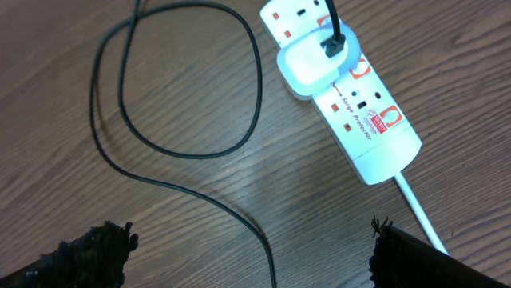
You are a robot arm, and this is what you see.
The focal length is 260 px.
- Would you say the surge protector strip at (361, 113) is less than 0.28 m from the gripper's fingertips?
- Yes
